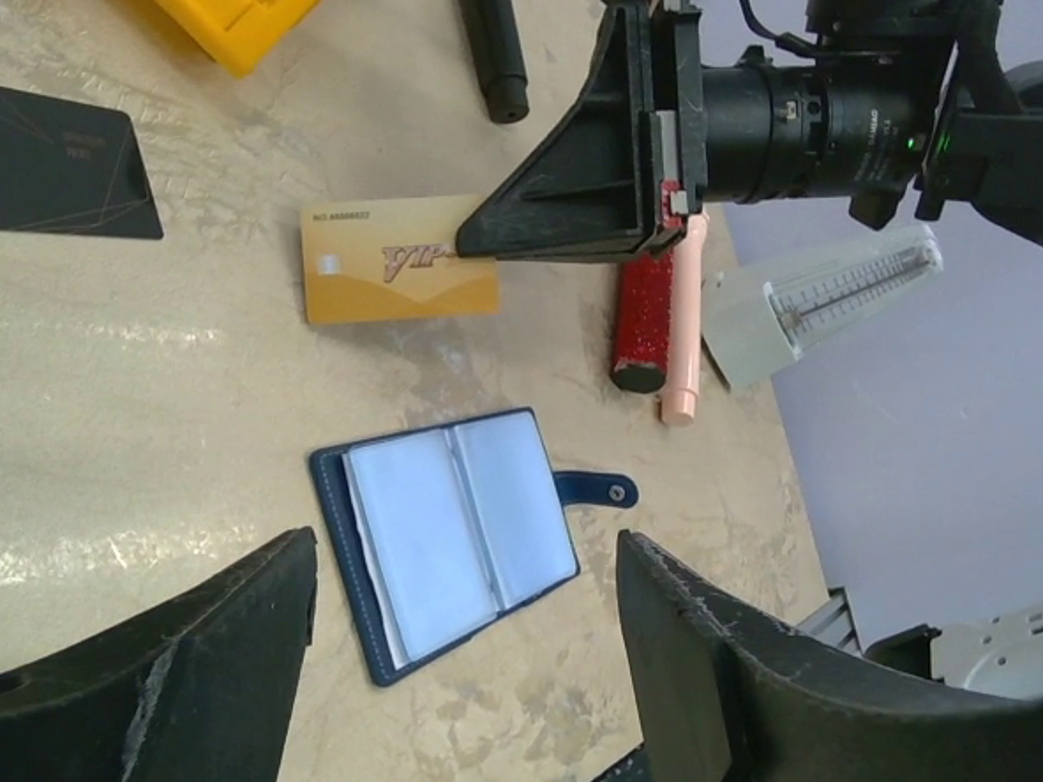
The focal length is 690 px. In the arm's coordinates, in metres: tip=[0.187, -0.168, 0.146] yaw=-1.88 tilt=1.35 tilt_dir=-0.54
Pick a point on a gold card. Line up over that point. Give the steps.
Gold card: at (378, 256)
Spot straight below the gripper: (181, 611)
Error right in the image ≈ 0.044 m
Error up in the image ≈ 0.155 m
Image right, in the arm's axes = (cos(yaw), sin(yaw)) = (cos(-1.88), sin(-1.88)) = (-0.304, -0.953)
Image up, in the arm's axes = (-sin(yaw), cos(yaw)) = (0.953, -0.304)
Move = error right * image right + error up * image up = 0.044 * (-0.304, -0.953) + 0.155 * (0.953, -0.304) = (0.134, -0.089) m
Goal = tip + move = (0.187, -0.168) + (0.134, -0.089) = (0.321, -0.257) m
Length of the move = sqrt(0.134^2 + (-0.089)^2) = 0.161 m
Lined up before the move (within 0.02 m)? 0.161 >= 0.02, so no
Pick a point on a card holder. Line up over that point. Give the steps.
Card holder: at (579, 486)
Spot straight below the gripper: (181, 611)
Error right in the image ≈ 0.212 m
Error up in the image ≈ 0.094 m
Image right, in the arm's axes = (cos(yaw), sin(yaw)) = (cos(-1.88), sin(-1.88)) = (-0.304, -0.953)
Image up, in the arm's axes = (-sin(yaw), cos(yaw)) = (0.953, -0.304)
Move = error right * image right + error up * image up = 0.212 * (-0.304, -0.953) + 0.094 * (0.953, -0.304) = (0.025, -0.231) m
Goal = tip + move = (0.187, -0.168) + (0.025, -0.231) = (0.212, -0.399) m
Length of the move = sqrt(0.025^2 + (-0.231)^2) = 0.232 m
Lined up before the move (within 0.02 m)? 0.232 >= 0.02, so no
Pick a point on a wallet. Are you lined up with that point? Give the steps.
Wallet: at (445, 519)
Spot straight below the gripper: (181, 611)
Error right in the image ≈ 0.113 m
Error up in the image ≈ 0.054 m
Image right, in the arm's axes = (cos(yaw), sin(yaw)) = (cos(-1.88), sin(-1.88)) = (-0.304, -0.953)
Image up, in the arm's axes = (-sin(yaw), cos(yaw)) = (0.953, -0.304)
Move = error right * image right + error up * image up = 0.113 * (-0.304, -0.953) + 0.054 * (0.953, -0.304) = (0.017, -0.124) m
Goal = tip + move = (0.187, -0.168) + (0.017, -0.124) = (0.204, -0.292) m
Length of the move = sqrt(0.017^2 + (-0.124)^2) = 0.125 m
Lined up (within 0.02 m)? 0.125 >= 0.02, so no
